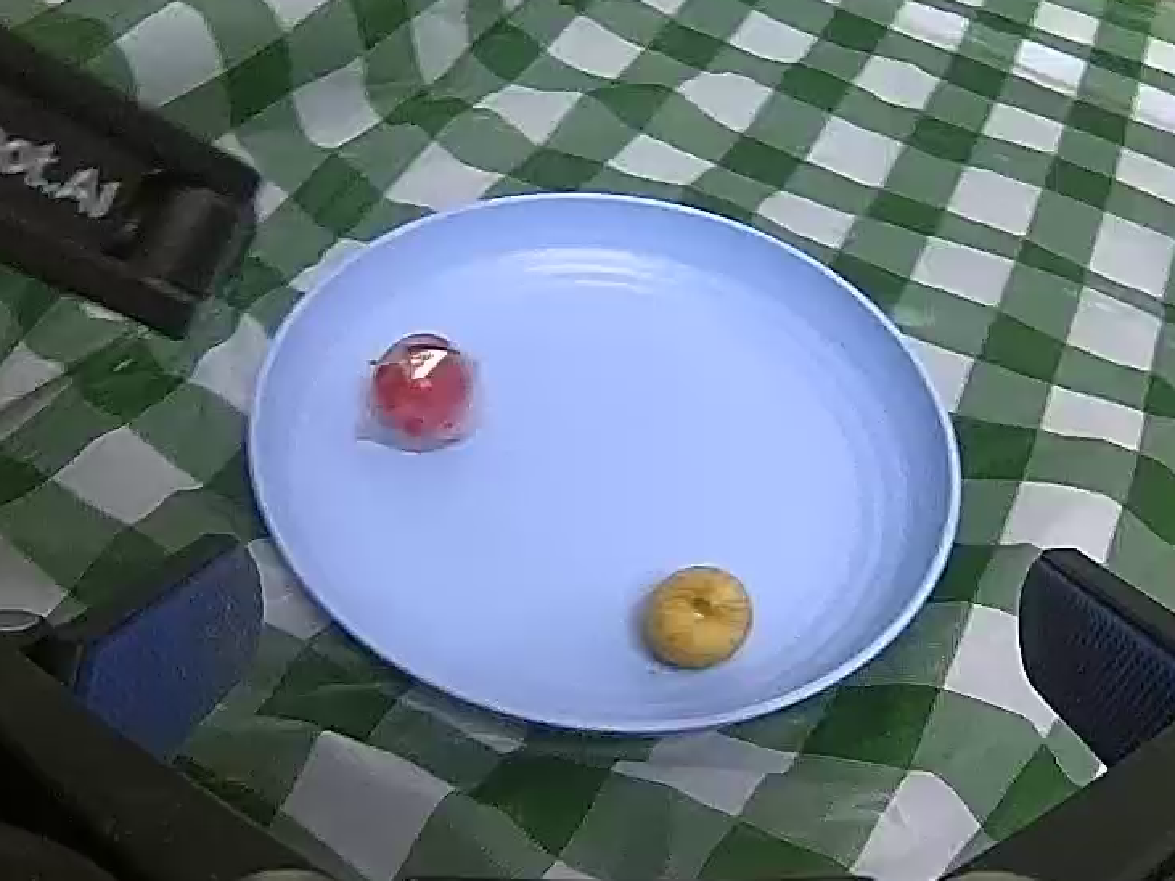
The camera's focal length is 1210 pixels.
Query: On a crowded shelf, which would be harder to squeeze into a gap, the blue plate at pixel (683, 396) or the small yellow fruit at pixel (701, 613)?
Result: the blue plate
Query: Would making a life-size cutout of the small yellow fruit at pixel (701, 613) as large as the blue plate at pixel (683, 396) really is require scaling it up?
Result: yes
